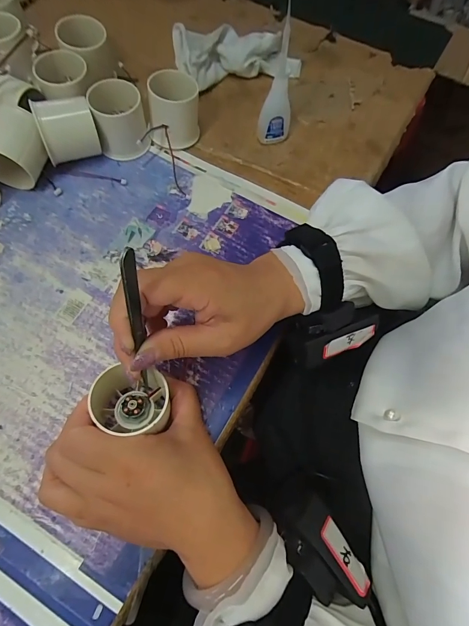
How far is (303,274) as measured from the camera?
9.80 inches

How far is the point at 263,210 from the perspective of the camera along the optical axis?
35.2 cm

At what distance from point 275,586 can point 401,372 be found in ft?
0.508

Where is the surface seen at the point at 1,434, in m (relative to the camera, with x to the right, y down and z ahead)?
(-0.176, 0.092, 0.248)

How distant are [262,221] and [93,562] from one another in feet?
1.028

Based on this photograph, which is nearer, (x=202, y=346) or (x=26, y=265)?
(x=202, y=346)

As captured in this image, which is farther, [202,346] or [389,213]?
[389,213]

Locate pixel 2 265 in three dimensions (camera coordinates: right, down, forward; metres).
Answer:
(-0.211, -0.043, 0.305)

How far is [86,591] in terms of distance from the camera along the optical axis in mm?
213

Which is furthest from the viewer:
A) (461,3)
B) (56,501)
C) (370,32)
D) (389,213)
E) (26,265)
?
(461,3)

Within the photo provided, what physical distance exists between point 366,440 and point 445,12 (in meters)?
1.421

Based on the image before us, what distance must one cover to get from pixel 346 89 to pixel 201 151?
0.703ft

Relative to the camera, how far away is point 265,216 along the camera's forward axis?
0.349 meters

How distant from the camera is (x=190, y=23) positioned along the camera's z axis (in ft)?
1.570

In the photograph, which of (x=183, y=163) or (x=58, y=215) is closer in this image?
(x=58, y=215)

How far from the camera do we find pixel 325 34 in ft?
1.590

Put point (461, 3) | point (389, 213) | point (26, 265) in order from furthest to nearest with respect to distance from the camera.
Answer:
point (461, 3) → point (26, 265) → point (389, 213)

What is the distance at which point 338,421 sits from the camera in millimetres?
297

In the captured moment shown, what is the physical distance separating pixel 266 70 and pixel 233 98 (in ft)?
0.198

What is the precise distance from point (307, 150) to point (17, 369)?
36.7 cm

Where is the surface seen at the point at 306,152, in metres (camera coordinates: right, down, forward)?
(0.081, -0.179, 0.391)

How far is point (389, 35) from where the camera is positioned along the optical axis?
1.579 feet

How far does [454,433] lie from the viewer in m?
0.190
